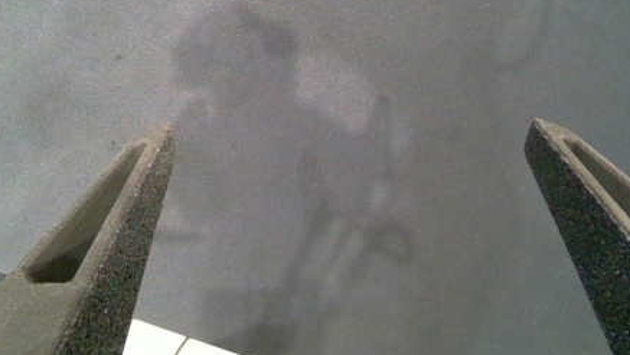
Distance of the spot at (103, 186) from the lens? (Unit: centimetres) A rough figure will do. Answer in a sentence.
Along the camera's viewing axis, the spot at (103, 186) is 10 cm out.
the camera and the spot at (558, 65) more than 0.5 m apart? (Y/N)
N
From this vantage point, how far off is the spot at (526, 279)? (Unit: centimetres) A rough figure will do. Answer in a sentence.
The distance between the lens and the spot at (526, 279) is 31 cm.
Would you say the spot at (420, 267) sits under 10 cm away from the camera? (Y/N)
N
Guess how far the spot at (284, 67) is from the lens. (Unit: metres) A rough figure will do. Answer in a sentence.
Along the camera's viewing axis, the spot at (284, 67) is 0.25 m out.
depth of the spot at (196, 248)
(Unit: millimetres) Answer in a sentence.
Measured from the camera, the spot at (196, 248) is 274 mm away.
